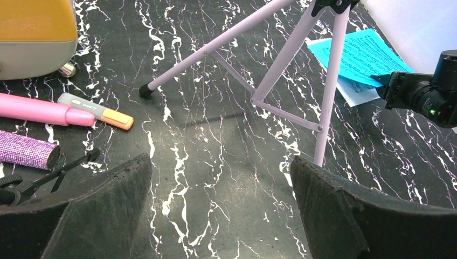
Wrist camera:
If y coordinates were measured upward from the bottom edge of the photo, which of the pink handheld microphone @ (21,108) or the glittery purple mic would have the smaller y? The glittery purple mic.
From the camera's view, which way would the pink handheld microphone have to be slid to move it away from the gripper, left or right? Left.
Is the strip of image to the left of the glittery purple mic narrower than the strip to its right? Yes.
